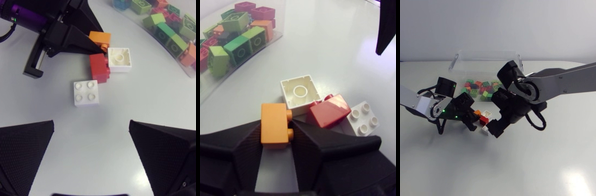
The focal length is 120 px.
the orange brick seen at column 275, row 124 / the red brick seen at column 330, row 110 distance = 0.044 metres
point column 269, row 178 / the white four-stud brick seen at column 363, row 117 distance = 0.101 metres
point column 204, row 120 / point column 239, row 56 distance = 0.094 metres
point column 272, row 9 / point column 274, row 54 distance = 0.069 metres
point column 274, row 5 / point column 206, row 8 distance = 0.101 metres
